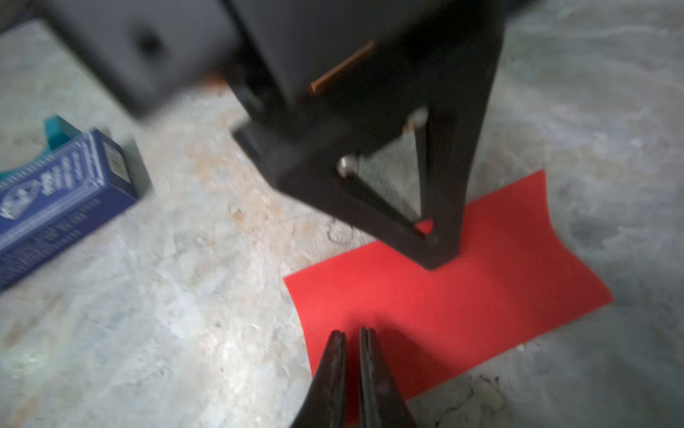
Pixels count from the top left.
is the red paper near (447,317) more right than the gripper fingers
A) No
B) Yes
B
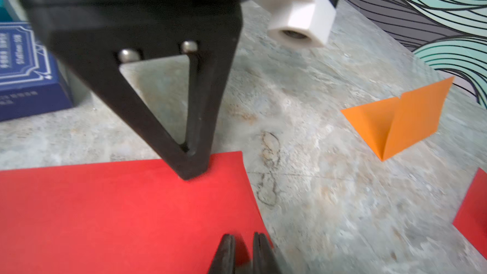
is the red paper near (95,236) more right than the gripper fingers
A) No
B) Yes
A
